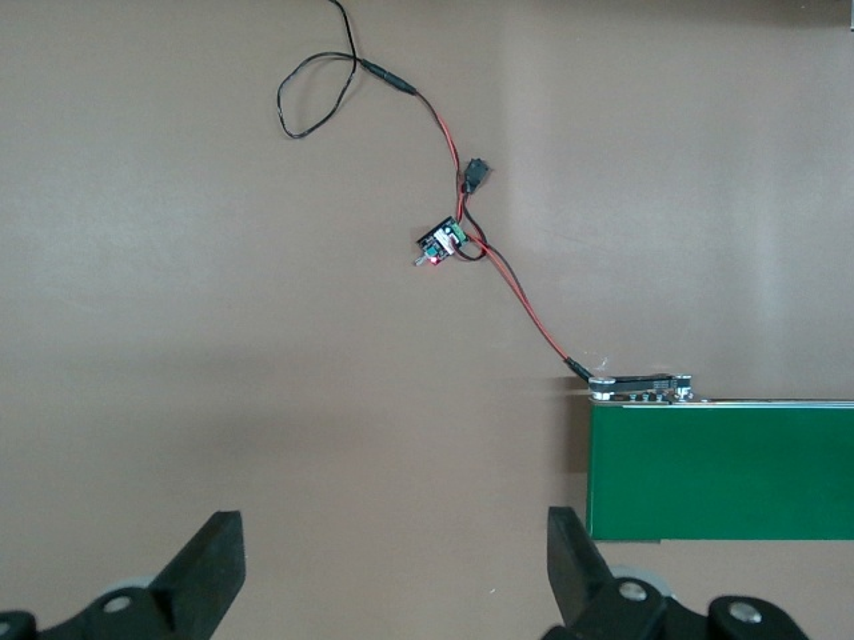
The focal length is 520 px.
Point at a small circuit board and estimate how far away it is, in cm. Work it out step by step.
Location: (441, 243)
Edge pixels: (415, 261), (460, 228)
Span in pixels = √((460 − 415)² + (261 − 228)²) = 56 px
True span ≈ 6.4 cm
Distance from the camera = focal length × true span ÷ span in pixels = 520 × 6.4 ÷ 56 = 59.4 cm
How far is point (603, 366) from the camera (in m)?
0.61
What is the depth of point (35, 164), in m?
0.58
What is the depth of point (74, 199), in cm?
58.7
